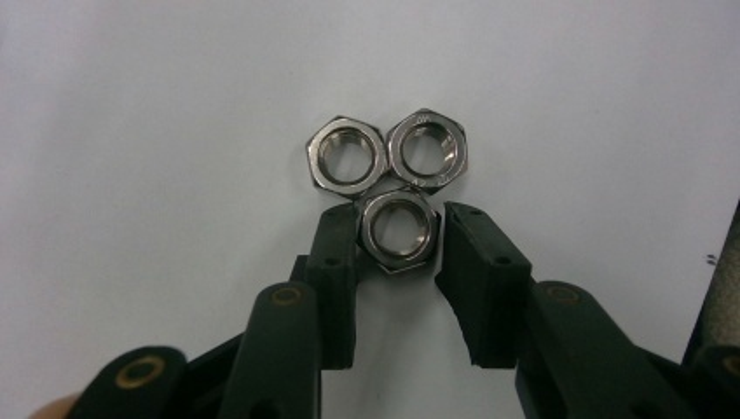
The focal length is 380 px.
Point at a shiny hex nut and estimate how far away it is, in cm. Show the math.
Location: (346, 131)
Endpoints: (308, 157), (386, 157)
Apparent size = 386 − 308 = 78 px
Real size ≈ 2.1 cm
Distance = focal length × real size / apparent size = 380 × 2.1 / 78 = 10.2 cm
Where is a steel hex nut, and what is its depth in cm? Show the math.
Location: (397, 261)
Endpoints: (369, 199), (429, 259)
Apparent size = √((429 − 369)² + (259 − 199)²) = 85 px
Real size ≈ 2.1 cm
Distance = focal length × real size / apparent size = 380 × 2.1 / 85 = 9.4 cm
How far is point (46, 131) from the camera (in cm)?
11.4
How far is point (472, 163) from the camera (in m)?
0.114
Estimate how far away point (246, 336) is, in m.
0.057
